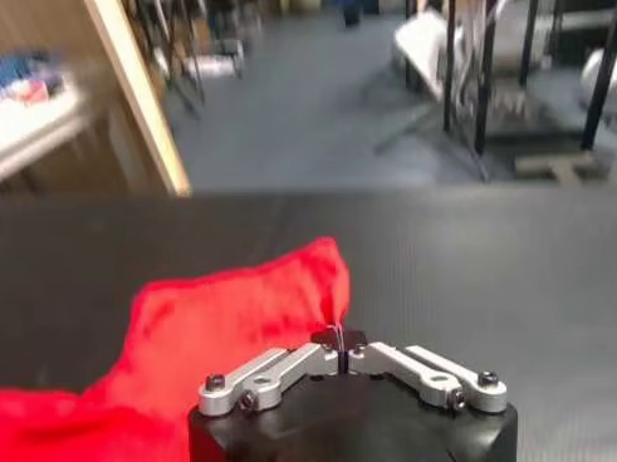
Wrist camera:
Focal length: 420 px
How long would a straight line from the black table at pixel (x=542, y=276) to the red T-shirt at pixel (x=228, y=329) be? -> 0.197 m
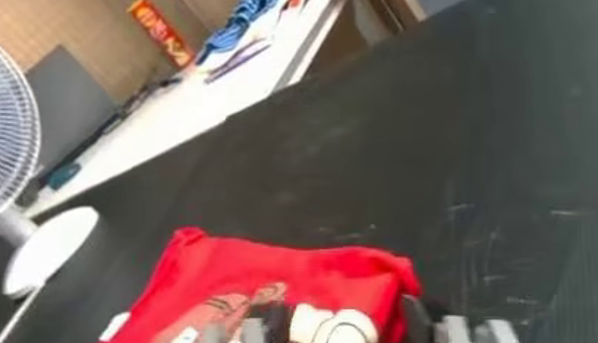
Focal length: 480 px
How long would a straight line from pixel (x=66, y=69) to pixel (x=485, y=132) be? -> 1.346 m
